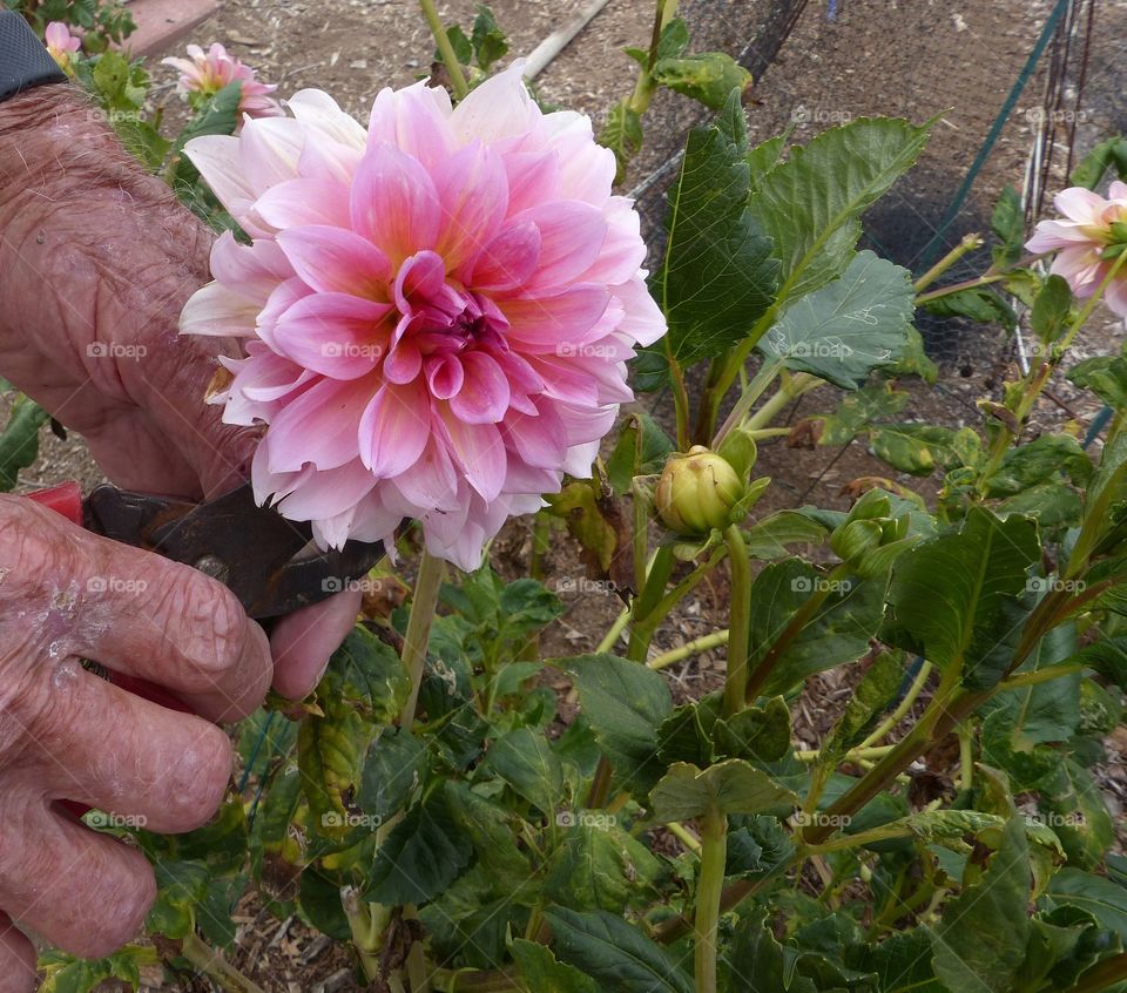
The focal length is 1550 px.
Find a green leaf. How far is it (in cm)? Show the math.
Position in the image: (714, 244)
Endpoints: (707, 357), (733, 96)
Span in the image = sqrt((733 - 707)**2 + (357 - 96)**2) = 262 px
Real span ~ 8.7 cm
Distance from the camera = focal length * real span / span in the image = 1550 * 8.7 / 262 = 51.5 cm
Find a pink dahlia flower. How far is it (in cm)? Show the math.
Position in the image: (424, 306)
Endpoints: (413, 88), (434, 553)
Span in the image = sqrt((434 - 413)**2 + (553 - 88)**2) = 465 px
Real span ~ 13.8 cm
Distance from the camera = focal length * real span / span in the image = 1550 * 13.8 / 465 = 46.0 cm
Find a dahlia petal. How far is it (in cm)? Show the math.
Position in the image: (470, 202)
Endpoints: (456, 270), (479, 142)
Span in the image = sqrt((479 - 456)**2 + (270 - 142)**2) = 130 px
Real span ~ 3.8 cm
Distance from the camera = focal length * real span / span in the image = 1550 * 3.8 / 130 = 45.3 cm
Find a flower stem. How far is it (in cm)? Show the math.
Position in the image: (737, 623)
Endpoints: (735, 713), (737, 527)
Span in the image = sqrt((737 - 735)**2 + (713 - 527)**2) = 186 px
Real span ~ 6.0 cm
Distance from the camera = focal length * real span / span in the image = 1550 * 6.0 / 186 = 50.0 cm
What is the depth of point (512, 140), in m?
0.464
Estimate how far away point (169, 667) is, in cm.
52.2
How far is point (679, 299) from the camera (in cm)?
53.3
